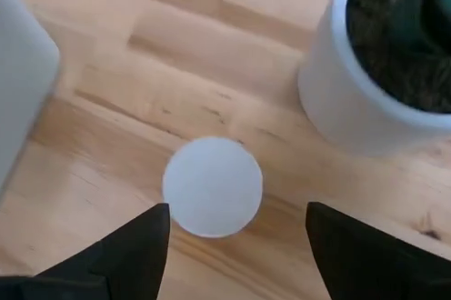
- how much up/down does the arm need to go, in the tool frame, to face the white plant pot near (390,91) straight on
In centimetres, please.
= 4.0 up
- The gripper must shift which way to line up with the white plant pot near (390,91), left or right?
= right
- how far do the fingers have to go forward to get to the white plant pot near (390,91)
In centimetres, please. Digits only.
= 4.3
